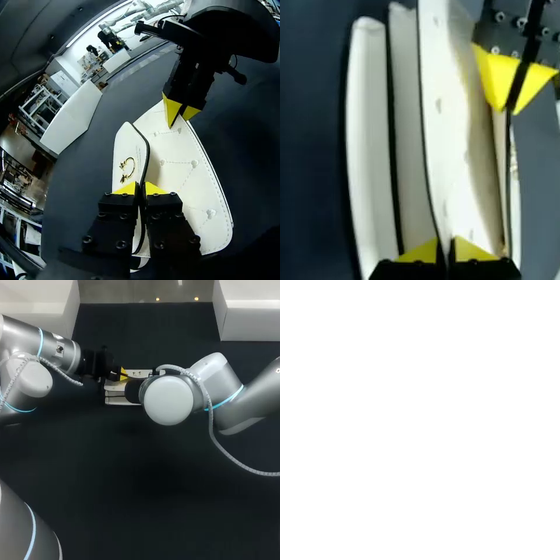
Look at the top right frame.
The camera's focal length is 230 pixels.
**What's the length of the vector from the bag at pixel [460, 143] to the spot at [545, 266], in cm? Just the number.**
44.5

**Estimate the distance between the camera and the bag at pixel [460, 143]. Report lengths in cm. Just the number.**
12.5

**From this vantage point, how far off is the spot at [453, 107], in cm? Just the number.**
12.3

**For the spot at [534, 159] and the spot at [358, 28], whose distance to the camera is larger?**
spot at [534, 159]

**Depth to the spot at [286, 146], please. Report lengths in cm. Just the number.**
11.1

